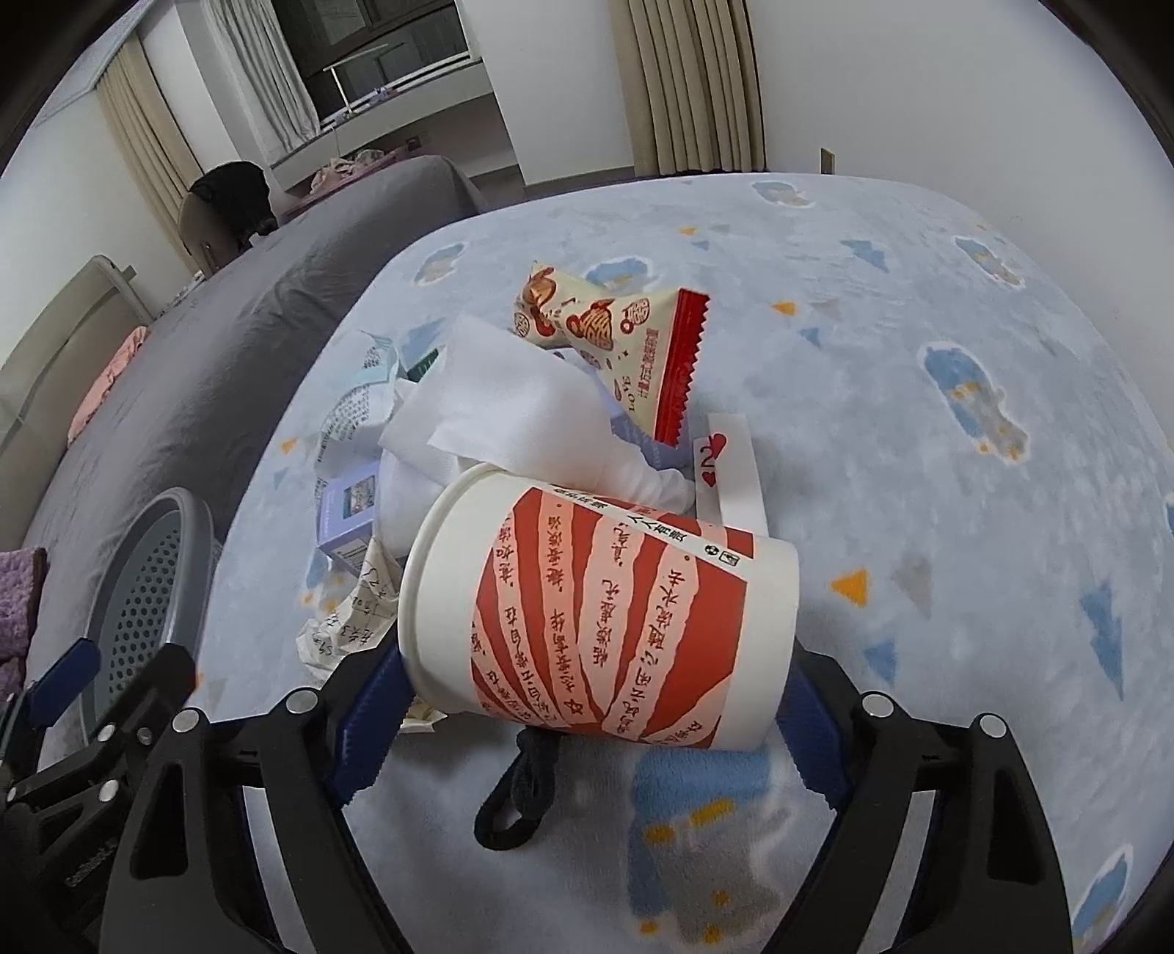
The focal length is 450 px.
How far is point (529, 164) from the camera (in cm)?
160.2
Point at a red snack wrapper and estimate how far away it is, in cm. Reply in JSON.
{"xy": [642, 343], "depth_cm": 12.4}
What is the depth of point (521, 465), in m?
0.120
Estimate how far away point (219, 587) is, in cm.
21.3
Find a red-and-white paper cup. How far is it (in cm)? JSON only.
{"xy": [556, 607], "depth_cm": 8.7}
